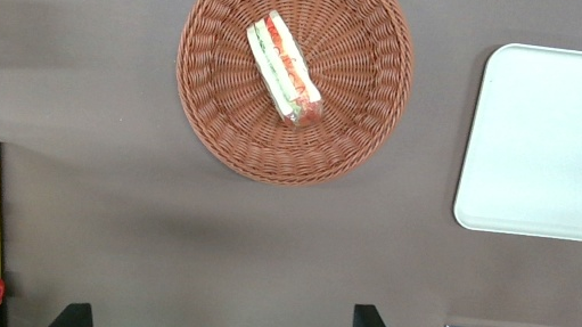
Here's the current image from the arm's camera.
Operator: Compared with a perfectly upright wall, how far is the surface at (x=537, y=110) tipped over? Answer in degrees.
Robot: Roughly 90 degrees.
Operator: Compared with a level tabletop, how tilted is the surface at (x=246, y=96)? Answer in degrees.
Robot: Roughly 1 degree.
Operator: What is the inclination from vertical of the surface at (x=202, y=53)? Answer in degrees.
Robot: Roughly 36 degrees.
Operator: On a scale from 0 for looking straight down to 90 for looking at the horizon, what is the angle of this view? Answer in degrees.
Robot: Roughly 14 degrees.
